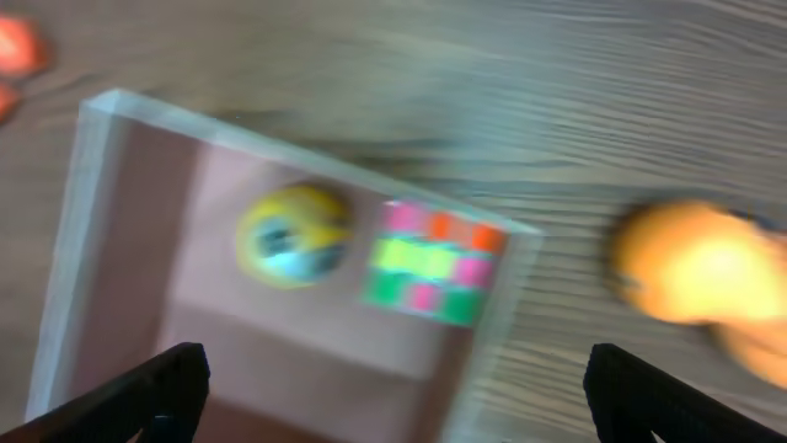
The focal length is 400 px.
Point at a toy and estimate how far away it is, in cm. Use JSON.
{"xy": [293, 227], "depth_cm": 21.6}
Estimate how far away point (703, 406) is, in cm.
6.3
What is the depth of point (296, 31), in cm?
24.6
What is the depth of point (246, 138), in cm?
25.7
